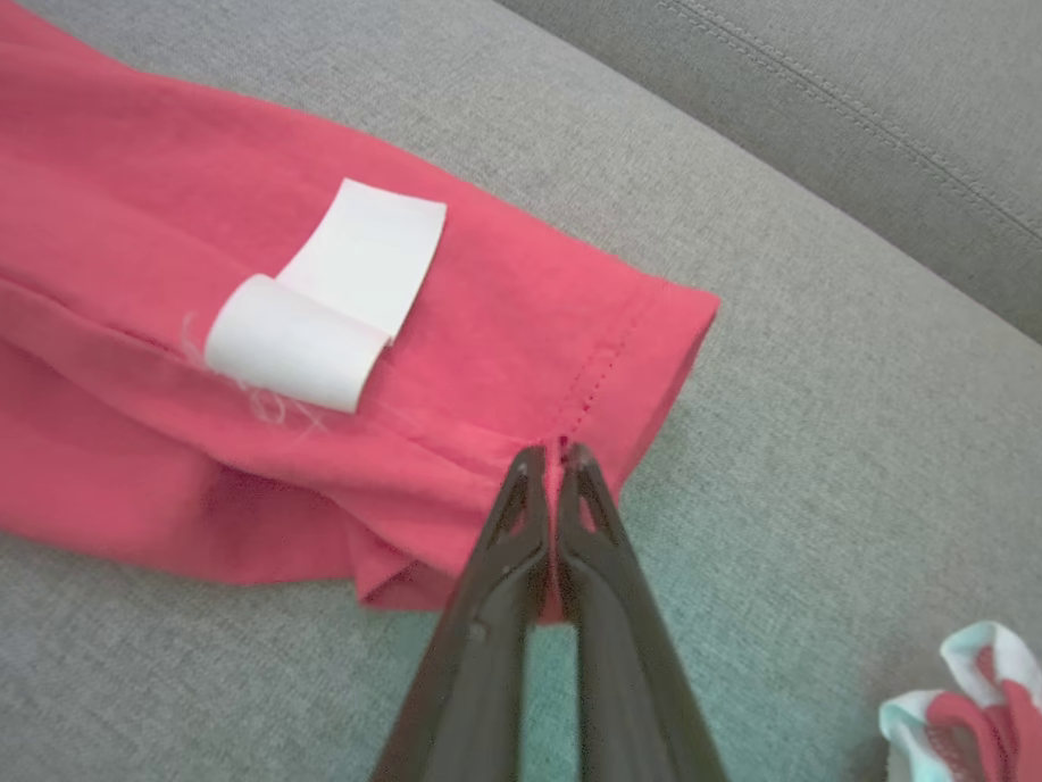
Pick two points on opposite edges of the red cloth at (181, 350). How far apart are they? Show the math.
True size ≈ 10.5 cm
Edges: (100, 554), (278, 107)
Size in the image = √((278 − 100)² + (554 − 107)²) = 481 px
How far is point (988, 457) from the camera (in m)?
0.186
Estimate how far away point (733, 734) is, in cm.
12.7
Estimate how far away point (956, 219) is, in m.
0.313
